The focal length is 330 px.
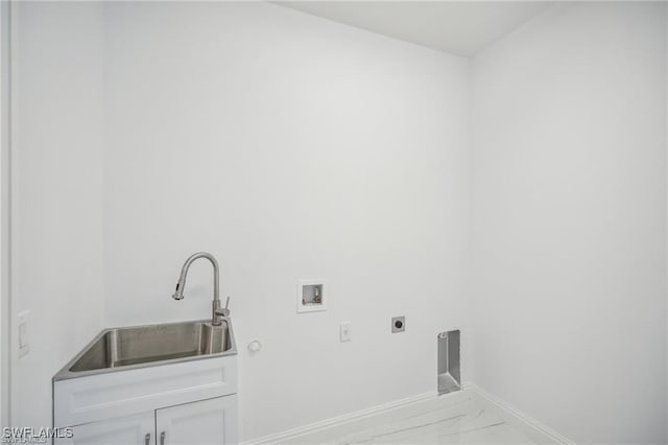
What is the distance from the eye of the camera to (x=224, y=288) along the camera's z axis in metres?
1.82

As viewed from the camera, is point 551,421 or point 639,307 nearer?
point 639,307

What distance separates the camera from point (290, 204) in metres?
1.97

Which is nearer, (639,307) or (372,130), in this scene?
(639,307)

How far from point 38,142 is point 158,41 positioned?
885 mm

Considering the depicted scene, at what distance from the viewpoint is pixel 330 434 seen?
205cm

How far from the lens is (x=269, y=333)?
192cm

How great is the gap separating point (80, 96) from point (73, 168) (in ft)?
1.05

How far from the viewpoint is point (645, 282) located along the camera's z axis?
5.07ft

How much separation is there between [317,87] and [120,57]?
1.04m

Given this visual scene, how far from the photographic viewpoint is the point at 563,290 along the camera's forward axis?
6.20 feet

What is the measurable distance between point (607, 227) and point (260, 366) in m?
1.97

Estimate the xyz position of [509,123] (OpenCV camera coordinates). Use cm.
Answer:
(116, -65, 220)

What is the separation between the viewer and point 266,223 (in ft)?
6.29

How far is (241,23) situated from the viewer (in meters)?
1.88

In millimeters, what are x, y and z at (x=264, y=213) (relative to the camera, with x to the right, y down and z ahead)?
(-397, -51, 1915)

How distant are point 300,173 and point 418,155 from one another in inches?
34.8

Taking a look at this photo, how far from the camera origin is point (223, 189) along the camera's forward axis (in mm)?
1831

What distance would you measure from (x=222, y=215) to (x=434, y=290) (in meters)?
1.53

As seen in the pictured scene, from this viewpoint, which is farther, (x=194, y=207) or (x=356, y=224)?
(x=356, y=224)

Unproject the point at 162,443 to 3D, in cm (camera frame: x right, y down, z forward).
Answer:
(-65, 83, 126)
